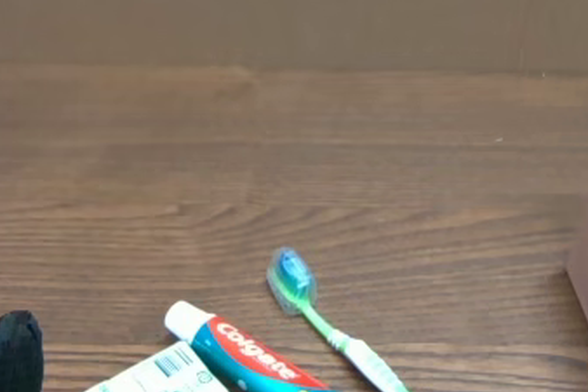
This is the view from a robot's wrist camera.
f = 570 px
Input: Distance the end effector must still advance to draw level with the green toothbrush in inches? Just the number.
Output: 7.1
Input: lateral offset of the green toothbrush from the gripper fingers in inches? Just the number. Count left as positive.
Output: +0.6
